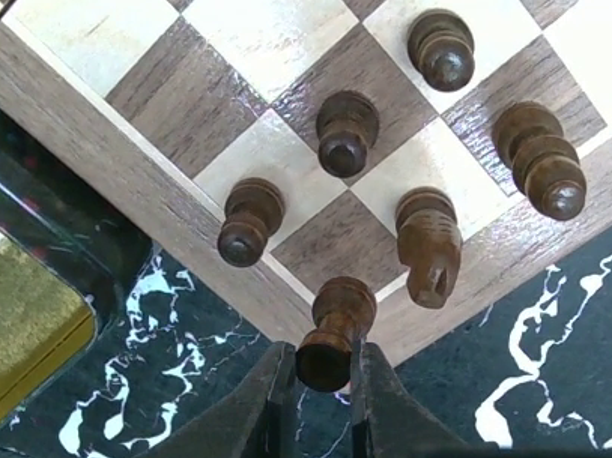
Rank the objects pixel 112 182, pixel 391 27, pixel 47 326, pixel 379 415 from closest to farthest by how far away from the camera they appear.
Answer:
pixel 379 415, pixel 391 27, pixel 112 182, pixel 47 326

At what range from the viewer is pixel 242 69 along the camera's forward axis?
165 mm

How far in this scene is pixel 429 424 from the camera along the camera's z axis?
9.3 cm

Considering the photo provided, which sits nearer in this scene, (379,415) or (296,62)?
(379,415)

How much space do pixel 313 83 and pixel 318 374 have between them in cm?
7.1

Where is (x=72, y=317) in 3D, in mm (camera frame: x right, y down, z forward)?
(-80, 31, 229)

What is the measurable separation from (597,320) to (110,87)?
16.8 centimetres

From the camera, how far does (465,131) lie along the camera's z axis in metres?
0.165

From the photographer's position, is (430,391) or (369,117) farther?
(430,391)

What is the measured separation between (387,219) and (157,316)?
9.9 centimetres

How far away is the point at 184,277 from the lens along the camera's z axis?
22.5 cm

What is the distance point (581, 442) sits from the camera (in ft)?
0.782

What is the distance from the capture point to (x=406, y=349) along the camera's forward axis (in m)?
0.198

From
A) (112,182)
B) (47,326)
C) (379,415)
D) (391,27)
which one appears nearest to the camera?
(379,415)

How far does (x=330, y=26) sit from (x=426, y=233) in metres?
0.054

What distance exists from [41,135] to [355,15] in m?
0.088

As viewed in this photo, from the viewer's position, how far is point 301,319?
197mm

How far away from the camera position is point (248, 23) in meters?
0.160

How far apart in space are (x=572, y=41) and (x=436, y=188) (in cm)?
4.8

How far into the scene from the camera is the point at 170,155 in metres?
0.177

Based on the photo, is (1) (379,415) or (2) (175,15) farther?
(2) (175,15)

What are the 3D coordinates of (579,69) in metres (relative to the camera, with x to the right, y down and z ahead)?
(0.066, -0.038, 0.155)

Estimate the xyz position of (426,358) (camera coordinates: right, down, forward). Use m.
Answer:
(0.043, 0.046, 0.229)
